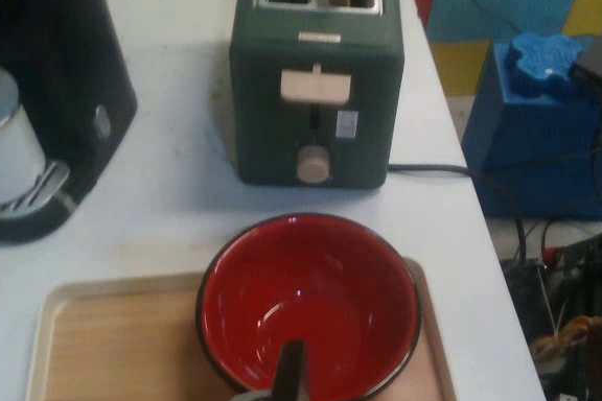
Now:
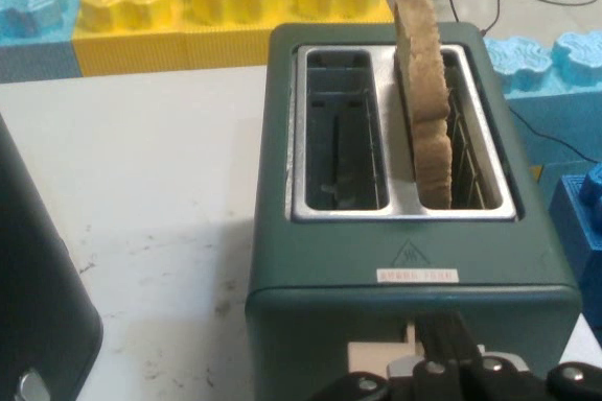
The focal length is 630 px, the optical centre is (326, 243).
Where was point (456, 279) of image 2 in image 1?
[339, 41]
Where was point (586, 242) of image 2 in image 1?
[502, 98]
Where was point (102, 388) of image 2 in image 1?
[139, 133]
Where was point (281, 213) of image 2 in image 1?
[251, 4]
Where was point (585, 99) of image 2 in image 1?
out of view
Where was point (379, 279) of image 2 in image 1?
[299, 38]
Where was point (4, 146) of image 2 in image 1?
out of view
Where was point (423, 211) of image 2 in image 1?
[329, 6]
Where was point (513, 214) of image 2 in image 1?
[380, 12]
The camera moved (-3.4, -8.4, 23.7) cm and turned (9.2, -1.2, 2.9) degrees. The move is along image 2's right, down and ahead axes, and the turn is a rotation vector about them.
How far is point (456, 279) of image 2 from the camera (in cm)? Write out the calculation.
In image 1: (339, 41)
Lens distortion: small
Without the rotation = (339, 41) rotated by (-9.2, 1.2, -2.9) degrees = (344, 147)
Disparity in y = 147 - 279 = -132 px
Pixels from centre = 147 - 243 = -96 px
Depth = (focal length * move down - pixels from centre * move ahead) / disparity = (630 * (-8.4) - (-96) * 23.7) / (-132) = (-5292 - (-2275.2)) / (-132) = -3016.8 / (-132) = 22.9 cm
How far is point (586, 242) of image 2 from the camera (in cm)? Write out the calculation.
In image 1: (502, 98)
Lens distortion: small
Without the rotation = (502, 98) rotated by (-9.2, 1.2, -2.9) degrees = (507, 192)
Disparity in x = 507 - 586 = -79 px
Pixels from centre = 507 - 326 = 181 px
Depth = (focal length * move right - pixels from centre * move ahead) / disparity = (630 * (-3.4) - 181 * 23.7) / (-79) = (-2142 - 4289.7) / (-79) = -6431.7 / (-79) = 81.4 cm
